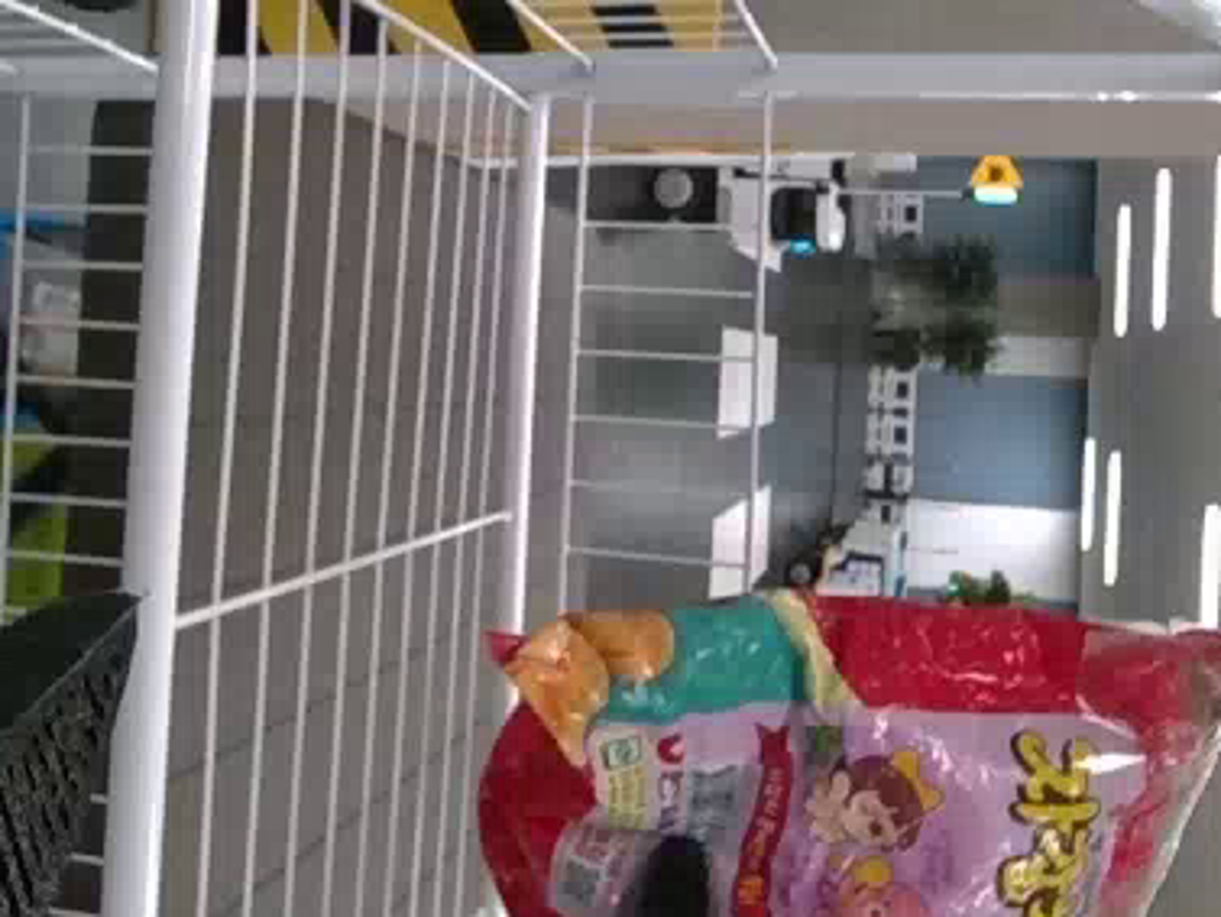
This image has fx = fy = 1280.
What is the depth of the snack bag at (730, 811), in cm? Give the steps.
Actual size ≈ 21.1 cm
Endpoints: (480, 791), (1174, 847)
Size in the image = sqrt((1174 - 480)^2 + (847 - 791)^2) = 696 px
Depth = focal length * actual size / size in the image = 1280 * 21.1 / 696 = 38.8 cm
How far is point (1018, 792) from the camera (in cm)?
36.5
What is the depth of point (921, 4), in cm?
151.1
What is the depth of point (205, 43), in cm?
28.6
